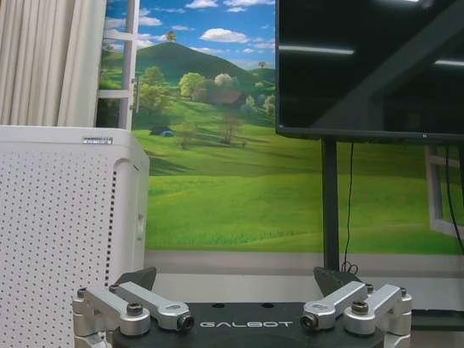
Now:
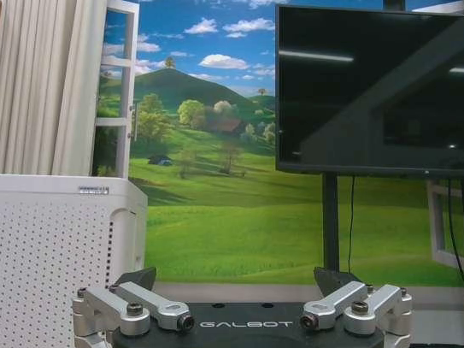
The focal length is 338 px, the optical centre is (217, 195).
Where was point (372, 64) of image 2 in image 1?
[371, 31]
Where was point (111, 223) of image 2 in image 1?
[114, 172]
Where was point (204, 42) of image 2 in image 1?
[205, 16]
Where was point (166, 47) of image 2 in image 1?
[167, 21]
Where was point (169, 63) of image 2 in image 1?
[170, 37]
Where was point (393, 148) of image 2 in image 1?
[391, 113]
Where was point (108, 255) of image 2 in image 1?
[112, 203]
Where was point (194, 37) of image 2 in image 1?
[195, 11]
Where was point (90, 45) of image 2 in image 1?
[92, 17]
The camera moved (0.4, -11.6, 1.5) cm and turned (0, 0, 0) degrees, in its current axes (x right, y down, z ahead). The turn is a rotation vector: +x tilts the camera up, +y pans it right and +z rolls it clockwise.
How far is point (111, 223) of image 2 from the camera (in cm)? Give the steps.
Match in image 1: (114, 172)
Lens distortion: small
Corrected for the turn = (114, 172) rotated by (0, 0, 0) degrees = (114, 172)
Disparity in y = 172 - 223 = -51 px
Pixels from centre = 172 - 195 = -23 px
Depth = (focal length * move down - pixels from centre * move ahead) / disparity = (338 * (-11.6) - (-23) * 1.5) / (-51) = (-3920.8 - (-34.5)) / (-51) = -3886.3 / (-51) = 76.2 cm
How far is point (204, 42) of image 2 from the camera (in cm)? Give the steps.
Match in image 1: (205, 16)
Lens distortion: small
Corrected for the turn = (205, 16) rotated by (0, 0, 0) degrees = (205, 16)
Disparity in y = 16 - 42 = -26 px
Pixels from centre = 16 - 195 = -179 px
Depth = (focal length * move down - pixels from centre * move ahead) / disparity = (338 * (-11.6) - (-179) * 1.5) / (-26) = (-3920.8 - (-268.5)) / (-26) = -3652.3 / (-26) = 140.5 cm
